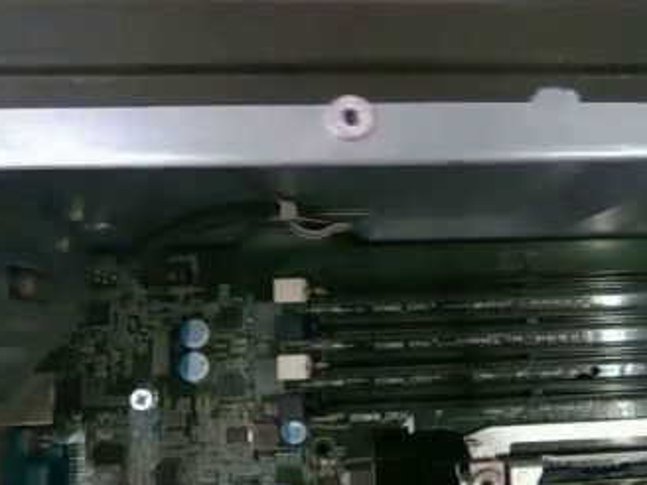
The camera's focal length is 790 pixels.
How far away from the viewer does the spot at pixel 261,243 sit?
232 mm
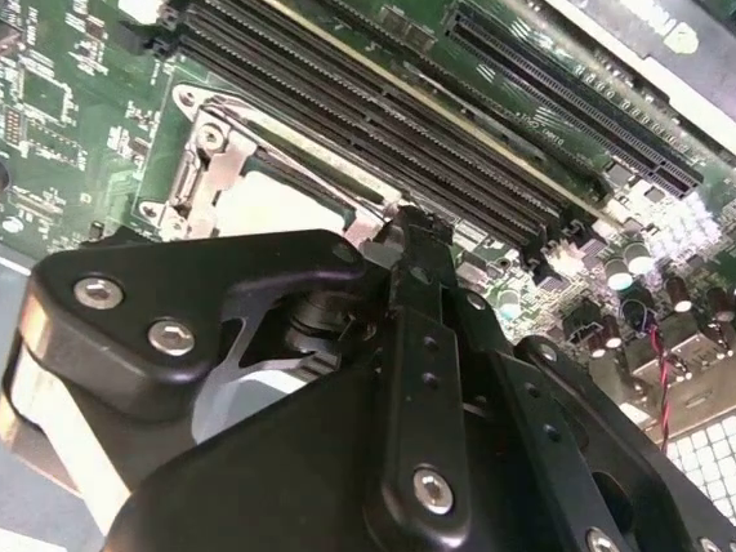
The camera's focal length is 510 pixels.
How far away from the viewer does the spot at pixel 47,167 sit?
198 mm
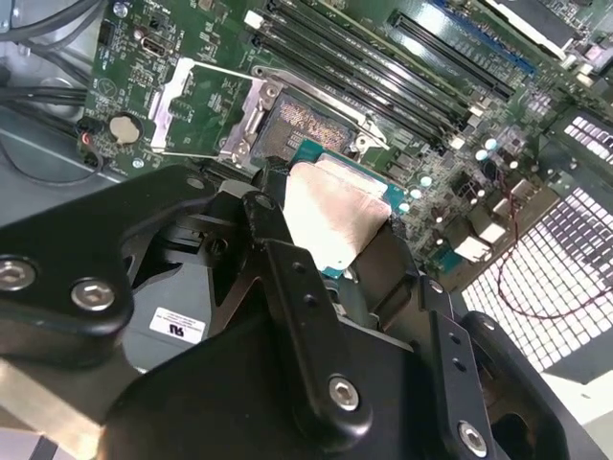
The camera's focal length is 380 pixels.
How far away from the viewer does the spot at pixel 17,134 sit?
267 mm
